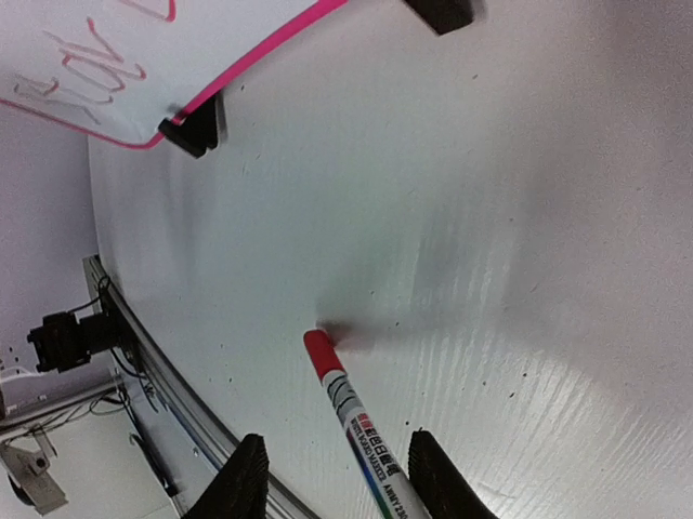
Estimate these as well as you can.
Which lies at the greater depth: the surface at [591, 128] or the surface at [284, 304]? Use a full sentence.
=> Between the surface at [591, 128] and the surface at [284, 304], the one lying at greater depth is the surface at [284, 304].
hey which is further back, the surface at [617, 97] or the surface at [159, 41]
Use a full sentence.
=> Ranking the surface at [617, 97] and the surface at [159, 41] by depth, the farther comes out as the surface at [159, 41].
Depth of the surface at [524, 266] from the viewer, in inches? Tell me briefly.
=> The depth of the surface at [524, 266] is 4.1 inches.
What's the distance from my viewpoint to the surface at [284, 51], in inches? Use a full sentence.
=> The range from the camera to the surface at [284, 51] is 6.0 inches.
What's the camera's distance to the surface at [308, 101], in inches? Use a full sentence.
=> The range from the camera to the surface at [308, 101] is 5.9 inches.
Could you tell me how far apart the surface at [284, 51] and the surface at [284, 304] really are, in inches? Use a full sentence.
=> The surface at [284, 304] lies at a distance from the surface at [284, 51] of about 5.1 inches.
I need the actual distance from the surface at [159, 41] to the surface at [617, 97], not the on-screen one. (in inches) Use a full sentence.
=> The Euclidean distance from the surface at [159, 41] to the surface at [617, 97] measures 6.4 inches.
